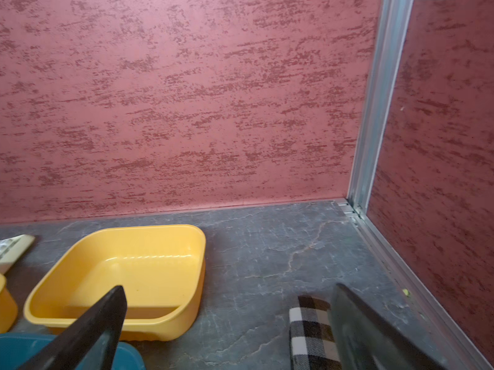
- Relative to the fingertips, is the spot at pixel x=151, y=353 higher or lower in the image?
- Lower
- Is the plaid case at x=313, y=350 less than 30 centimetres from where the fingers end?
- Yep
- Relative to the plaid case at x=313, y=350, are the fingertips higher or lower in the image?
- Higher
